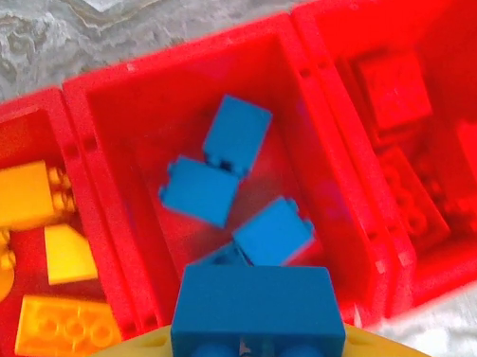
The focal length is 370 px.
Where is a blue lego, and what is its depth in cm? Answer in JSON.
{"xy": [258, 334], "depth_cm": 7.0}
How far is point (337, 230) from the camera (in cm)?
21.7
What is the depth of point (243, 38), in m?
0.19
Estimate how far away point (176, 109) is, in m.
0.23
